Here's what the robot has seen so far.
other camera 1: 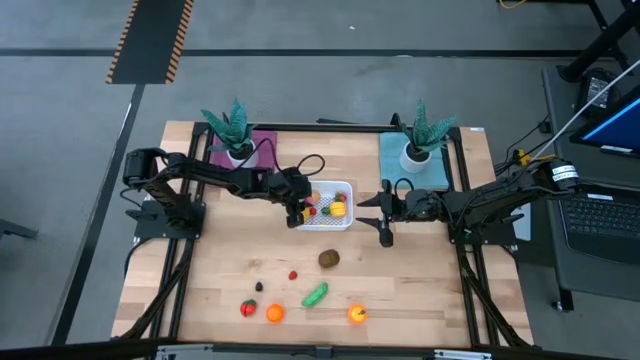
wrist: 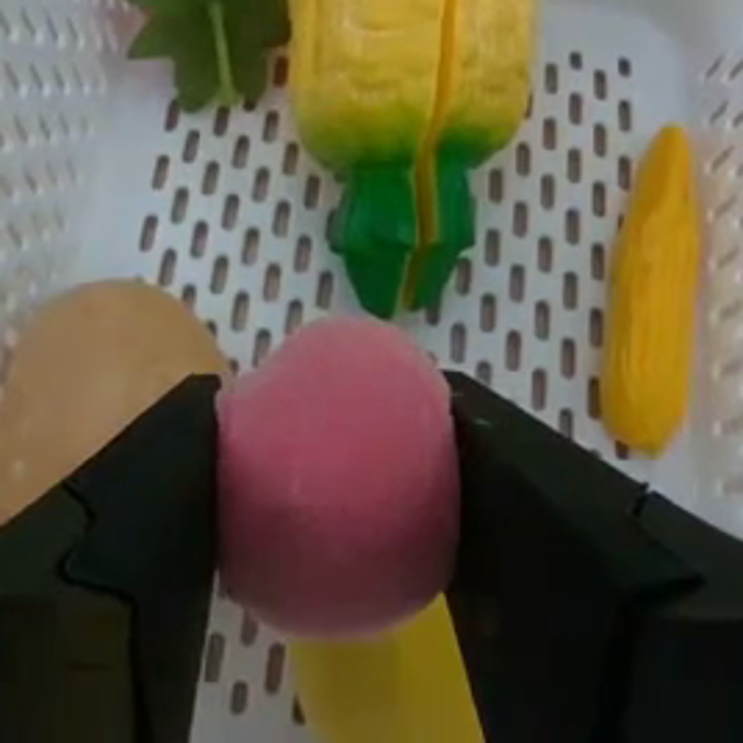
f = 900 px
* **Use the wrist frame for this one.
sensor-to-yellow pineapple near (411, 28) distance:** 15.8 centimeters
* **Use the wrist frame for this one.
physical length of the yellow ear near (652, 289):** 6.7 centimeters
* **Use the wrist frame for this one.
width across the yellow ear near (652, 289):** 1.6 centimeters
